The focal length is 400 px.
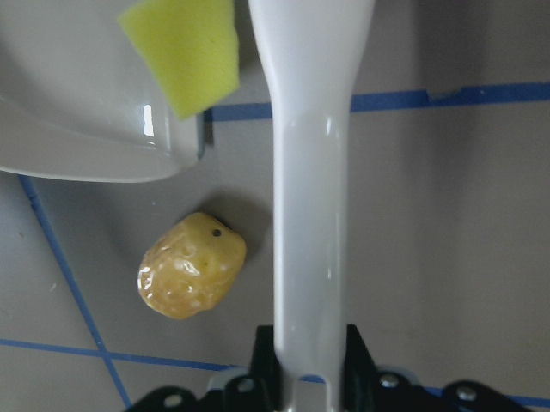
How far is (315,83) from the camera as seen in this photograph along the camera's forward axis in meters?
0.119

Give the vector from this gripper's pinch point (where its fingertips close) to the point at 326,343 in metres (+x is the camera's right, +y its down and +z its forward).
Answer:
(0.004, -0.015, -0.034)

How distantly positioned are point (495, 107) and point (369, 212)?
0.091 m

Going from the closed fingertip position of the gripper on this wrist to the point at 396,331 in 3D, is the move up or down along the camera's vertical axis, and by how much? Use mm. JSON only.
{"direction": "down", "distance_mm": 36}

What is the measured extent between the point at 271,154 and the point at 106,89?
0.114 meters

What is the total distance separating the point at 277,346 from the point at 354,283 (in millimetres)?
165

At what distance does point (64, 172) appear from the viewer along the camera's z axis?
0.247 metres

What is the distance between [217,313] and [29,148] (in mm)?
186

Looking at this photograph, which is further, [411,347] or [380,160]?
[411,347]

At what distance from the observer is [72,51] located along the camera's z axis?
24.5cm

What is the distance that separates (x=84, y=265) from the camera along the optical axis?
34.3 cm

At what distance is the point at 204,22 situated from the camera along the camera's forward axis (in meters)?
0.183

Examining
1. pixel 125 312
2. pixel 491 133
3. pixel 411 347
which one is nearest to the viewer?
pixel 491 133

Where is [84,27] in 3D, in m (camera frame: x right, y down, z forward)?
(-0.116, -0.105, 0.236)

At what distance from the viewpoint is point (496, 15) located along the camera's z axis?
18.6cm

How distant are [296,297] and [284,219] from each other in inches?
0.99

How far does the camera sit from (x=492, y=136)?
0.213 m

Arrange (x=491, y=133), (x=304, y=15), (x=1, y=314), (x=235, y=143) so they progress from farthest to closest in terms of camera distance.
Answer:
(x=1, y=314) → (x=235, y=143) → (x=491, y=133) → (x=304, y=15)

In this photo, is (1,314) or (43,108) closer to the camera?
(43,108)

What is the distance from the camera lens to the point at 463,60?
0.198 meters

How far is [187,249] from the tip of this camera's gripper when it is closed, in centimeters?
11.5

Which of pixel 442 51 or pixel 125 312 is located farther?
pixel 125 312

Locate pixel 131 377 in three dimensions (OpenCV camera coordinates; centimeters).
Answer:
(-15.5, 18.1, 41.2)

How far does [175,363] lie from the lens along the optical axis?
0.382 meters

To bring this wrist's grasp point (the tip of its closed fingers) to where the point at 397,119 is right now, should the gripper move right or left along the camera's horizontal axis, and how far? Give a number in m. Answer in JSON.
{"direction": "right", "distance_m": 0.054}

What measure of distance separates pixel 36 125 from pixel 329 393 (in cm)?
26.2

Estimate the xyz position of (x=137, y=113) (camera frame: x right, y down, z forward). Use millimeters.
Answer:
(-92, -58, 256)
